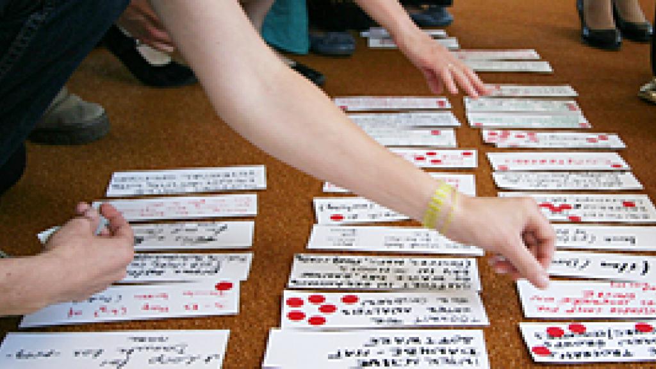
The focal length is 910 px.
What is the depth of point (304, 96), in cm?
83.1
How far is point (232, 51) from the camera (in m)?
0.816
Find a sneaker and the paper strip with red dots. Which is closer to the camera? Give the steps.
Sneaker: at (71, 122), depth ≈ 124.4 cm
Paper strip with red dots: at (144, 303), depth ≈ 94.4 cm
Comparison: 94.4 < 124.4
Answer: paper strip with red dots
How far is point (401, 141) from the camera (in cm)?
123.1
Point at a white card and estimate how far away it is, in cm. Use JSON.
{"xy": [376, 348], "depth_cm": 88.8}
